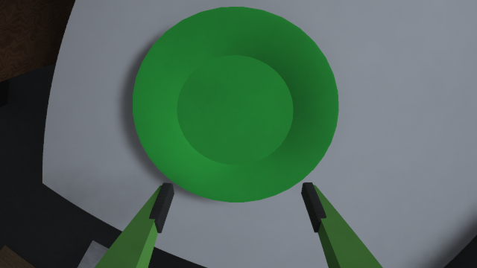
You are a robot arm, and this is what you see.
For alignment with the plate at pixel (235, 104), how should the TCP move across and up or down in its own frame? Answer in mm. A rough figure will do. Number only. Positive means right and down.
-1, -28
to point at the spot at pixel (97, 115) how must the gripper move in left right and up down
Answer in mm. A rough figure will do. Number only. Count right and down as positive.
-151, -17
Is the spot at pixel (455, 218) on the gripper's right or left side?
right
How far is the spot at pixel (168, 141) from my fingertips? Answer in mm. A rough figure will do. Number only.
107
